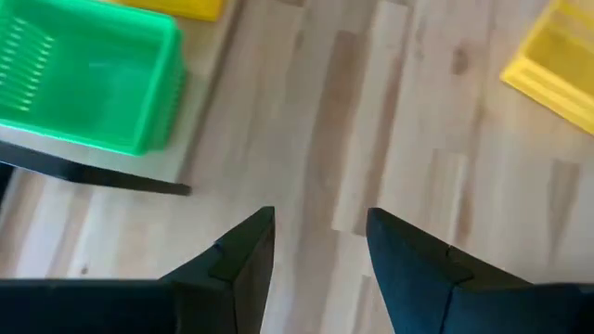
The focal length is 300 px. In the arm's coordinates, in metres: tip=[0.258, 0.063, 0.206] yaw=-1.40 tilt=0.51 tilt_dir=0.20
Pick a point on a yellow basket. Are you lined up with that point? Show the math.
Yellow basket: pixel (549, 83)
Where the gripper would land: (313, 220)
Gap right in the image: about 0.237 m
Gap up in the image: about 0.134 m
Image right, in the arm's axes = (cos(yaw), sin(yaw)) = (cos(-1.40), sin(-1.40)) = (0.170, -0.985)
Image up, in the arm's axes = (-sin(yaw), cos(yaw)) = (0.985, 0.170)
Move = gap right * image right + gap up * image up = 0.237 * (0.170, -0.985) + 0.134 * (0.985, 0.170) = (0.172, -0.211) m
Goal = tip + move = (0.258, 0.063) + (0.172, -0.211) = (0.430, -0.148) m
Distance to move = sqrt(0.172^2 + (-0.211)^2) = 0.272 m
Lined up (within 0.02 m)? 0.272 >= 0.02, so no
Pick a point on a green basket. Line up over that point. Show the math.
Green basket: pixel (91, 61)
Where the gripper would land: (313, 220)
Gap right in the image: about -0.224 m
Gap up in the image: about 0.159 m
Image right, in the arm's axes = (cos(yaw), sin(yaw)) = (cos(-1.40), sin(-1.40)) = (0.170, -0.985)
Image up, in the arm's axes = (-sin(yaw), cos(yaw)) = (0.985, 0.170)
Move = gap right * image right + gap up * image up = -0.224 * (0.170, -0.985) + 0.159 * (0.985, 0.170) = (0.119, 0.248) m
Goal = tip + move = (0.258, 0.063) + (0.119, 0.248) = (0.377, 0.311) m
Distance to move = sqrt(0.119^2 + 0.248^2) = 0.275 m
Lined up already (within 0.02 m)? 0.275 >= 0.02, so no
